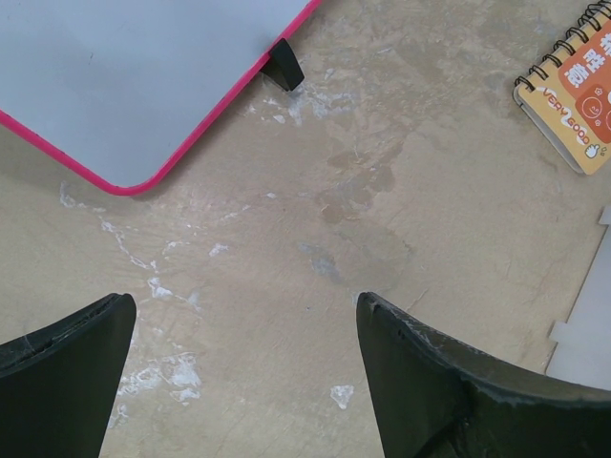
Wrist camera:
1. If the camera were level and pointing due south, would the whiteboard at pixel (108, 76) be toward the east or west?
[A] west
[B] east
[B] east
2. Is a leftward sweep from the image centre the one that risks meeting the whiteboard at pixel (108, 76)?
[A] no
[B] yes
[B] yes
